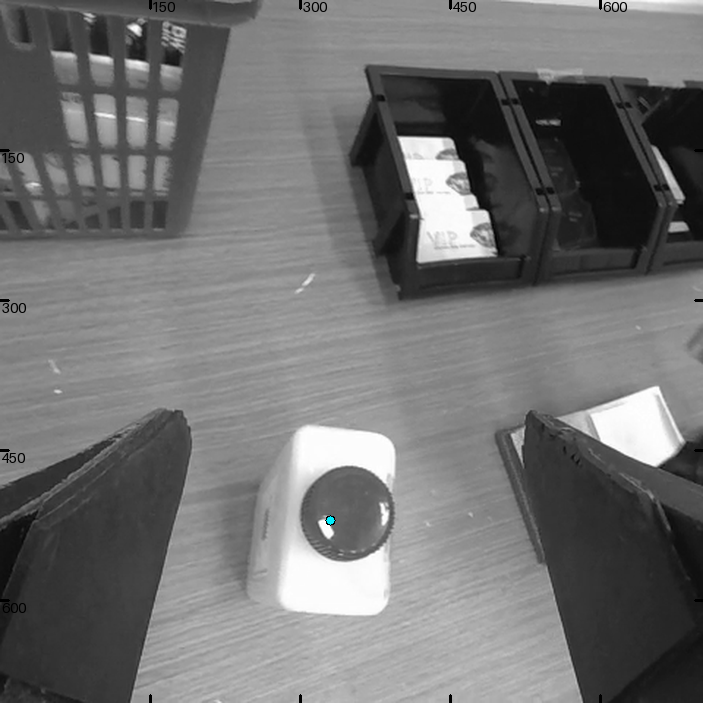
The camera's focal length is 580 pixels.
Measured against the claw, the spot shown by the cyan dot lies left.
